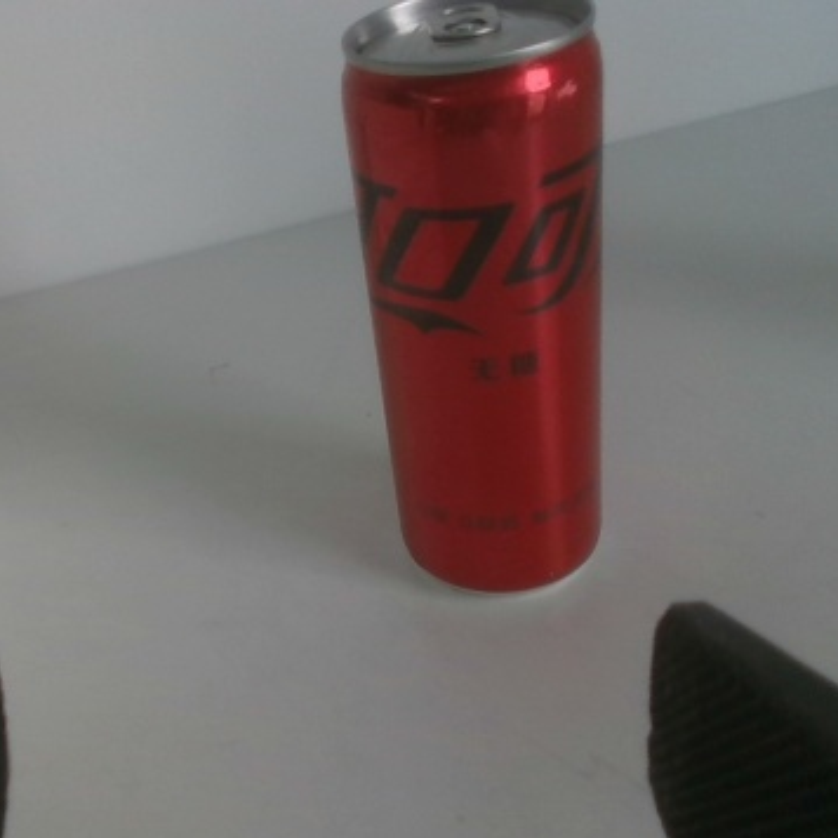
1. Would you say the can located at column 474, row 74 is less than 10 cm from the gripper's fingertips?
Nope.
